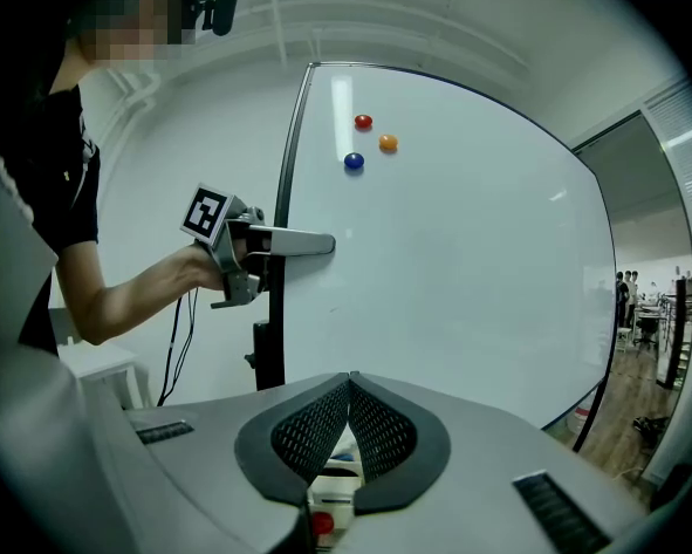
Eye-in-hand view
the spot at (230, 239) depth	18.7 cm.
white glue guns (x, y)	Not in view.
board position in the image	(468, 254)
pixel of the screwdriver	Not in frame.
